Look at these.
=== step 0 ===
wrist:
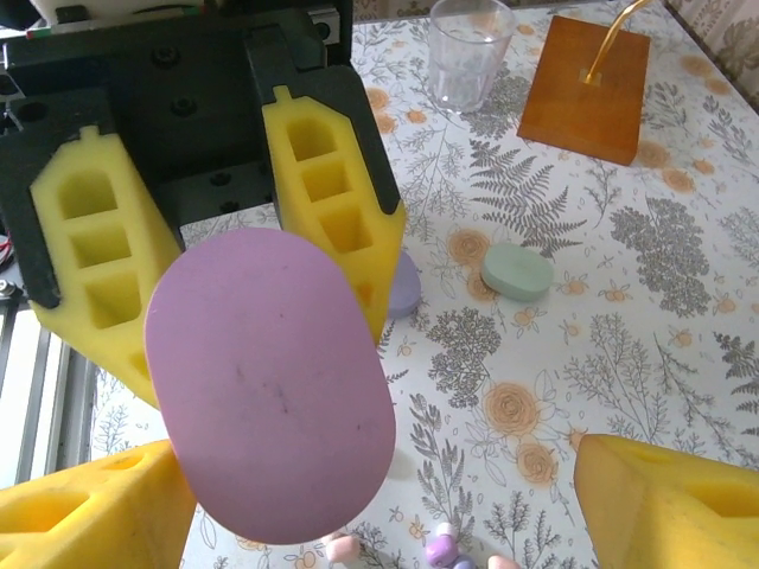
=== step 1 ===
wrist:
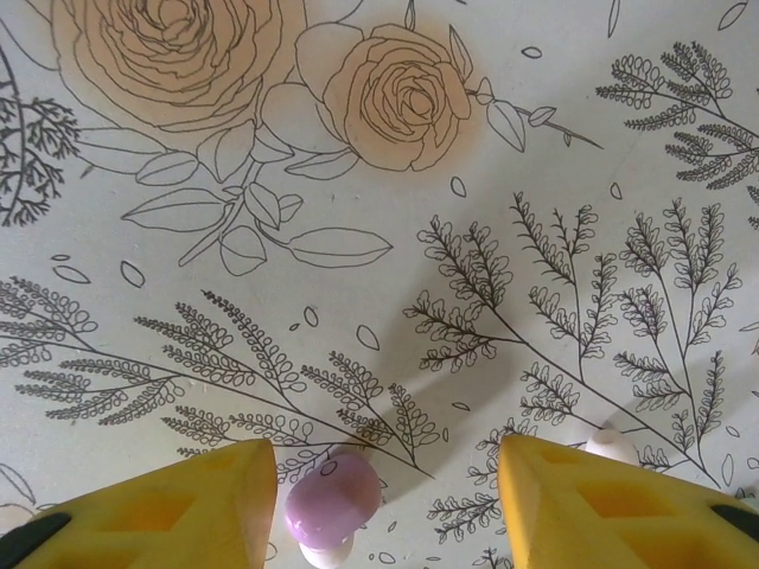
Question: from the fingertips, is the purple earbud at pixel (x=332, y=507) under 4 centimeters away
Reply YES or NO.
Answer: YES.

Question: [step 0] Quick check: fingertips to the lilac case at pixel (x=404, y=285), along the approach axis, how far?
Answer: Roughly 26.8 centimeters.

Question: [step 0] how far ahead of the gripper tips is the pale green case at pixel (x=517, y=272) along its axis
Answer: Roughly 28.0 centimeters.

